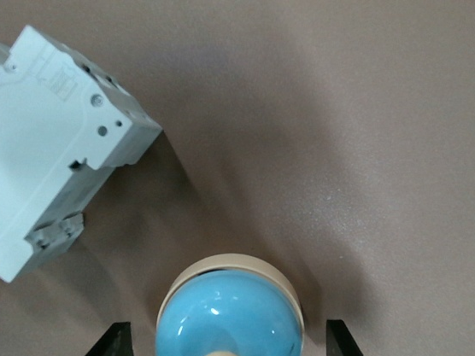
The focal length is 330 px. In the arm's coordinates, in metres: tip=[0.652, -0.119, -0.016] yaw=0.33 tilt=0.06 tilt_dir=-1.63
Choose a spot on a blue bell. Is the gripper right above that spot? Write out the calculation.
Blue bell: at (230, 334)
Going straight down, the gripper lands at: (228, 326)
Error right in the picture ≈ 0.004 m
Error up in the picture ≈ 0.024 m (measured in the arm's xy plane; from this camera angle, the point appears below the landing spot)
Picture right, in the arm's axes = (cos(yaw), sin(yaw)) = (cos(0.33), sin(0.33)) = (0.946, 0.324)
Picture up, in the arm's axes = (-sin(yaw), cos(yaw)) = (-0.324, 0.946)
Move = error right · picture right + error up · picture up = 0.004 · (0.946, 0.324) + 0.024 · (-0.324, 0.946) = (-0.004, 0.024) m
Goal = tip + move = (0.652, -0.119) + (-0.004, 0.024) = (0.648, -0.095) m
Length of the move = √((-0.004)² + 0.024²) = 0.024 m
Lined up (within 0.02 m)? 0.024 ≥ 0.02, so no
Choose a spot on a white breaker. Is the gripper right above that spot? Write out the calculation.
White breaker: at (48, 154)
Going straight down, the gripper lands at: (228, 326)
Error right in the picture ≈ -0.053 m
Error up in the picture ≈ 0.087 m
Picture right, in the arm's axes = (cos(yaw), sin(yaw)) = (cos(0.33), sin(0.33)) = (0.946, 0.324)
Picture up, in the arm's axes = (-sin(yaw), cos(yaw)) = (-0.324, 0.946)
Move = error right · picture right + error up · picture up = -0.053 · (0.946, 0.324) + 0.087 · (-0.324, 0.946) = (-0.078, 0.065) m
Goal = tip + move = (0.652, -0.119) + (-0.078, 0.065) = (0.574, -0.054) m
Length of the move = √((-0.078)² + 0.065²) = 0.102 m
Lined up (within 0.02 m)? 0.102 ≥ 0.02, so no
